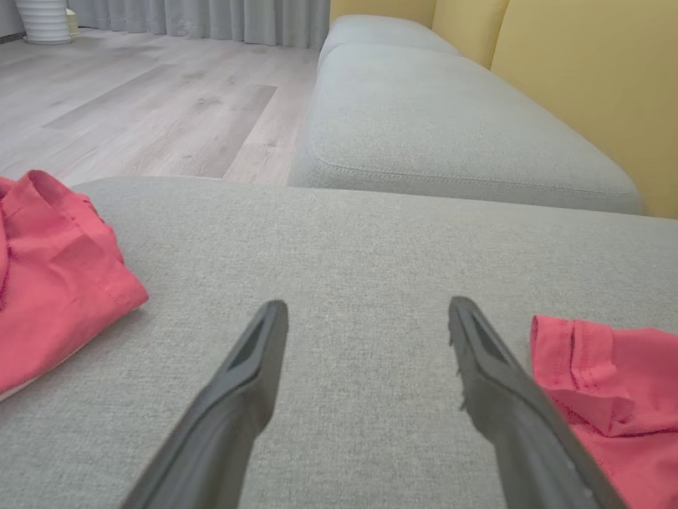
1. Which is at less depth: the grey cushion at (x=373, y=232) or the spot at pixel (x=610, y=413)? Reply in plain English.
Out of the grey cushion at (x=373, y=232) and the spot at pixel (x=610, y=413), closest to the camera is the spot at pixel (x=610, y=413).
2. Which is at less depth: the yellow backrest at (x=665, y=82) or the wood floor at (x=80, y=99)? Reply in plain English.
Out of the yellow backrest at (x=665, y=82) and the wood floor at (x=80, y=99), closest to the camera is the yellow backrest.
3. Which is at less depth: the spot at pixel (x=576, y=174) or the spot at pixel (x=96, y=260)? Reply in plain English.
Out of the spot at pixel (x=576, y=174) and the spot at pixel (x=96, y=260), closest to the camera is the spot at pixel (x=96, y=260).
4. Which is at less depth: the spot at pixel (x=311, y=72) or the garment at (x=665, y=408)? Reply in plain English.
Out of the spot at pixel (x=311, y=72) and the garment at (x=665, y=408), closest to the camera is the garment at (x=665, y=408).
